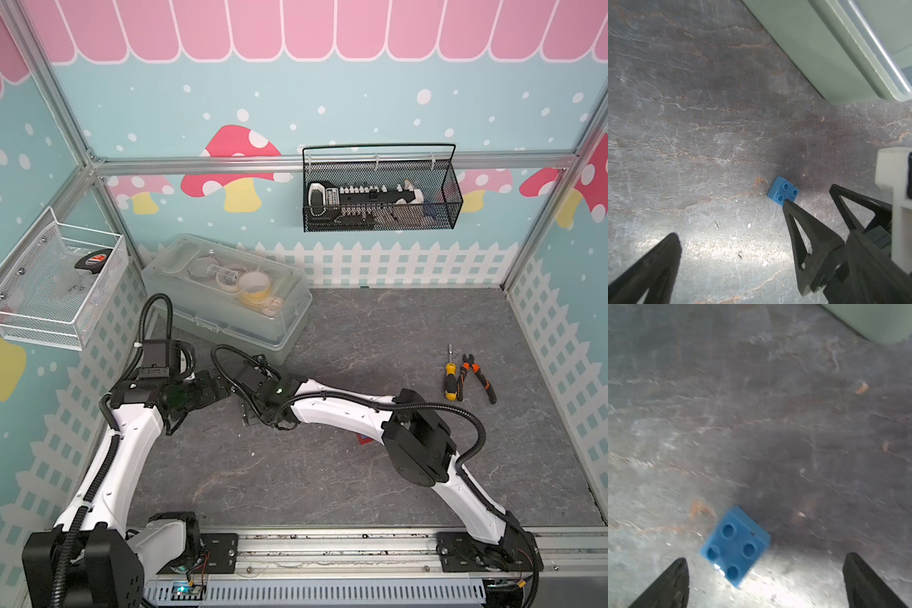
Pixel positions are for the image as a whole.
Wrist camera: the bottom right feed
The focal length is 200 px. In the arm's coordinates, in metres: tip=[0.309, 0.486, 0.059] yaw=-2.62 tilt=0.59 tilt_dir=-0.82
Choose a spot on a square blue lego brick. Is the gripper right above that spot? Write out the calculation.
Square blue lego brick: at (735, 547)
Spot straight below the gripper: (774, 547)
Gap right in the picture ≈ -0.022 m
Gap up in the picture ≈ 0.004 m
Picture right, in the arm's axes = (cos(yaw), sin(yaw)) = (cos(-2.62), sin(-2.62)) = (-0.867, -0.498)
Picture up, in the arm's axes = (-sin(yaw), cos(yaw)) = (0.498, -0.867)
Move = gap right × picture right + gap up × picture up = -0.022 × (-0.867, -0.498) + 0.004 × (0.498, -0.867) = (0.021, 0.007) m
New position = tip + move = (0.309, 0.486) + (0.021, 0.007) = (0.330, 0.493) m
Distance to move = √(0.021² + 0.007²) = 0.022 m
Lined up (within 0.02 m)? 0.022 ≥ 0.02, so no
